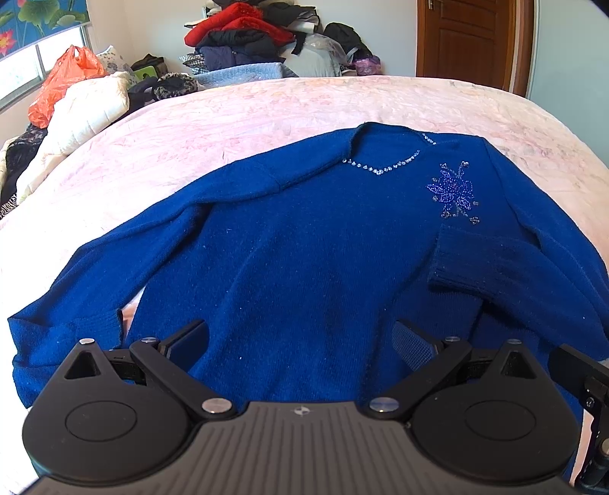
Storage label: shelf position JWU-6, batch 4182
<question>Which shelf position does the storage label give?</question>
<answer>The label gives shelf position JWU-6.</answer>
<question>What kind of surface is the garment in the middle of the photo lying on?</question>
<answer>It is lying on a pale pinkish, bed-like surface with a rounded edge.</answer>
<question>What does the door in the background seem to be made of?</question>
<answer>Brown wood</answer>
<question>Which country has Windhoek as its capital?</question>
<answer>Namibia</answer>
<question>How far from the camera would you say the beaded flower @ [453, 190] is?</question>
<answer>28.1 centimeters</answer>
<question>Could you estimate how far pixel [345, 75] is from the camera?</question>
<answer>171.9 centimeters</answer>
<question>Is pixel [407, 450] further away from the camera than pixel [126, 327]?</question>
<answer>no</answer>
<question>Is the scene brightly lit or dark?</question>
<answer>Brightly lit</answer>
